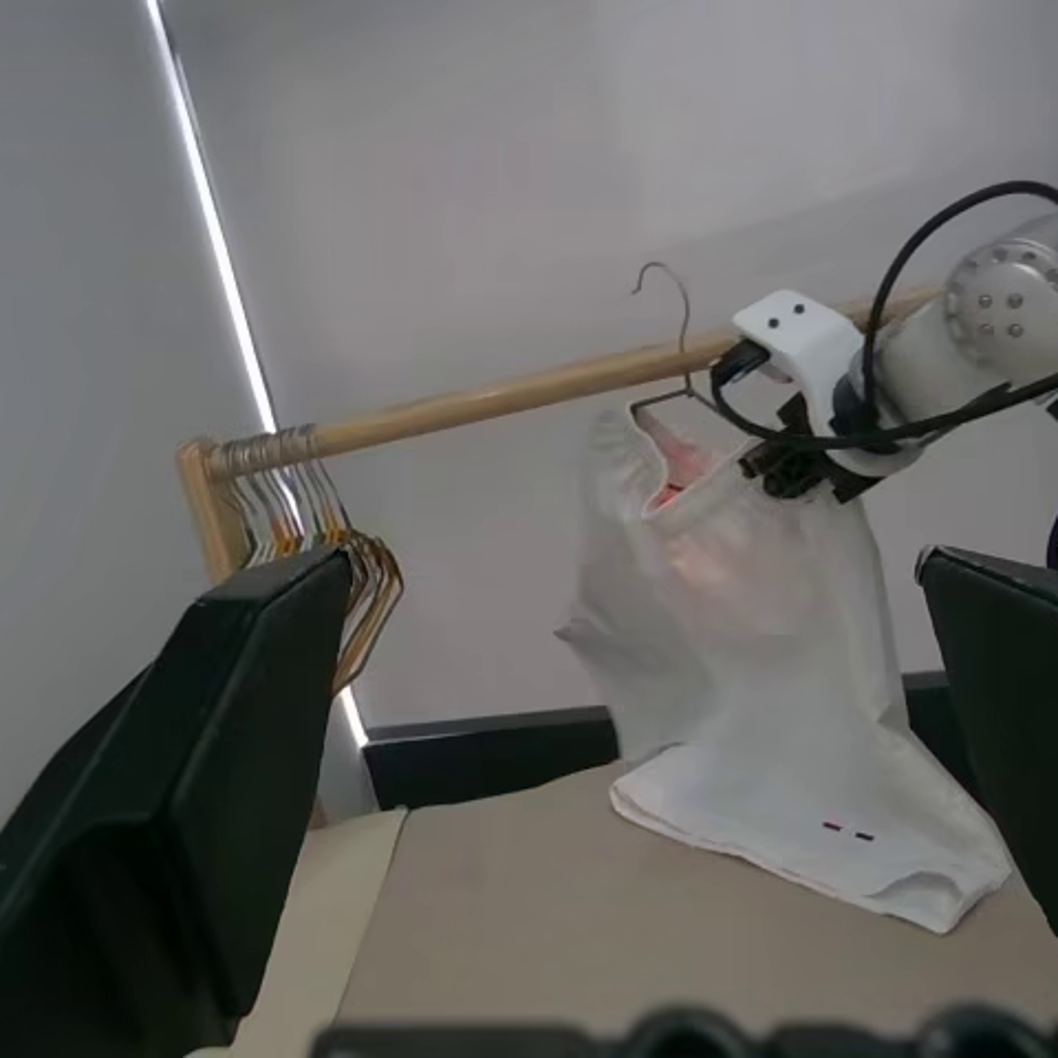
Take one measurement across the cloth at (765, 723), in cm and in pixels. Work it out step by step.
Real size ≈ 33.8 cm
Endpoints: (636, 415), (838, 897)
Size in the image = √((838 − 636)² + (897 − 415)²) = 523 px
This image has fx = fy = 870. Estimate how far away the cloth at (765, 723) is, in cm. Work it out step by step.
Distance = focal length × real size ÷ size in the image = 870 × 33.8 ÷ 523 = 56.2 cm
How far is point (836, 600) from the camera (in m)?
0.539
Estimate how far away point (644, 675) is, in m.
0.655
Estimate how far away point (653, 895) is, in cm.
52.1
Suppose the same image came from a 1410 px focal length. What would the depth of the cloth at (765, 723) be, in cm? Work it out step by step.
Distance = focal length × real size ÷ size in the image = 1410 × 33.8 ÷ 523 = 91.1 cm
